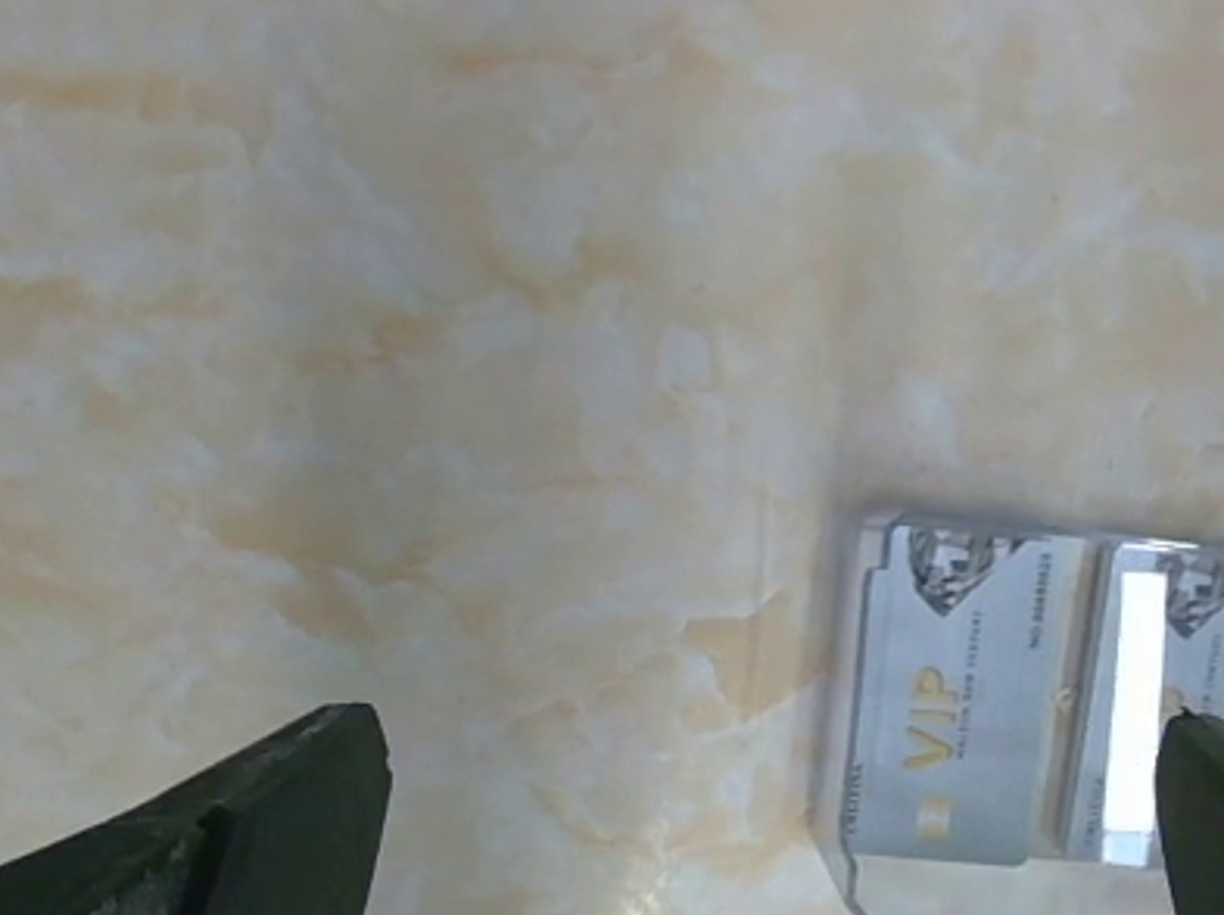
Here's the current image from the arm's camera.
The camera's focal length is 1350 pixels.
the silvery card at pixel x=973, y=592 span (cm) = 8.6
